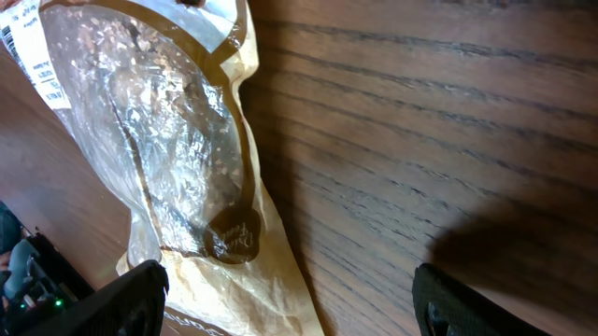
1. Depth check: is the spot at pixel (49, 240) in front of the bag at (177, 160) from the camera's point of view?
No
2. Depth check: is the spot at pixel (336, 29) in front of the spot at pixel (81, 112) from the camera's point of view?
Yes
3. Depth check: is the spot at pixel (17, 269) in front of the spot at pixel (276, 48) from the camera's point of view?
No
